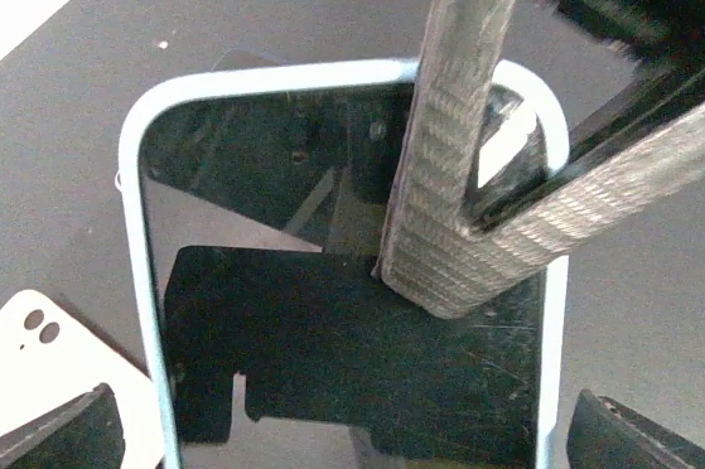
Prompt: wrist view, how much up or down to line the jaws with the phone seen at column 259, row 170 in millimeters?
Response: Jog 43 millimetres up.

Prompt: What forward distance along the gripper's axis separates the fingertips from the phone seen at column 259, row 170 in millimeters?
Response: About 22 millimetres.

Prompt: Determine whether the phone seen at column 259, row 170 is positioned to the right of the gripper in the frame. Write 1 for yes and 0 for no.
Response: 0

